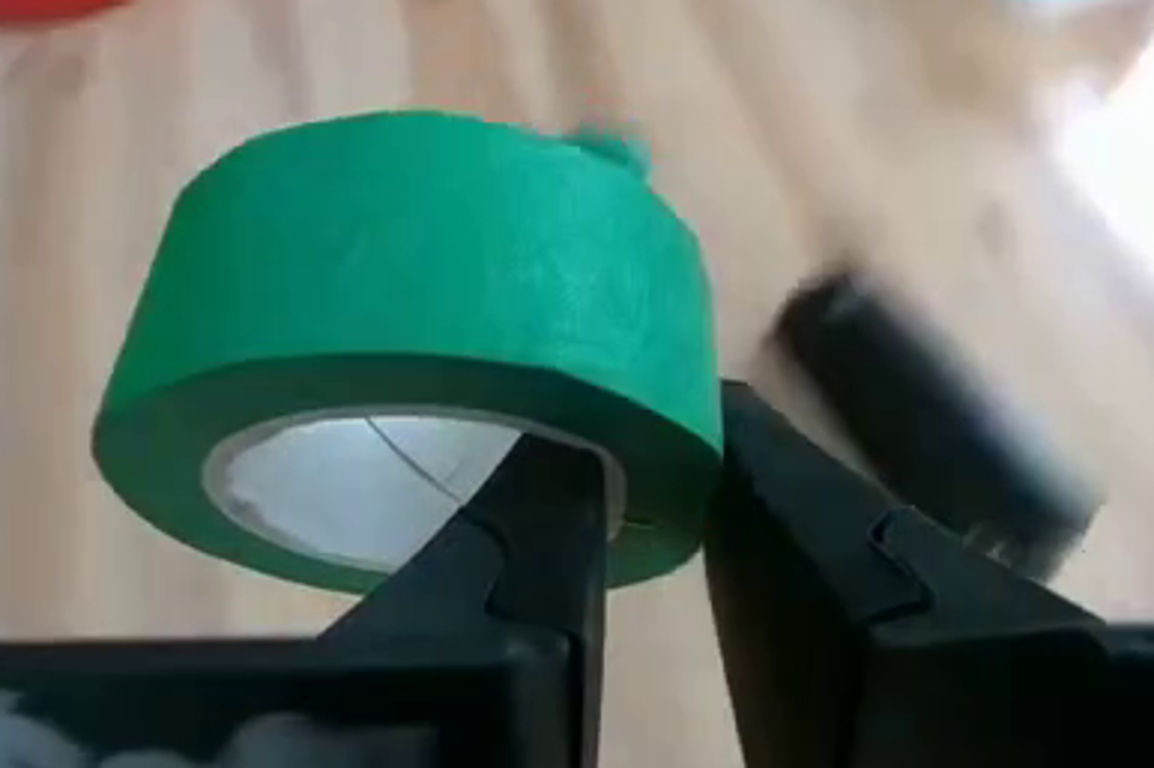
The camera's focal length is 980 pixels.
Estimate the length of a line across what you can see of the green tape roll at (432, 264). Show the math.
True size ≈ 5.4 cm
Edge pixels: (121, 352), (713, 352)
Size in the image = 713 − 121 = 592 px
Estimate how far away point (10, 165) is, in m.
0.378
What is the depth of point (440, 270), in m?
0.079
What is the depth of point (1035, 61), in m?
0.448
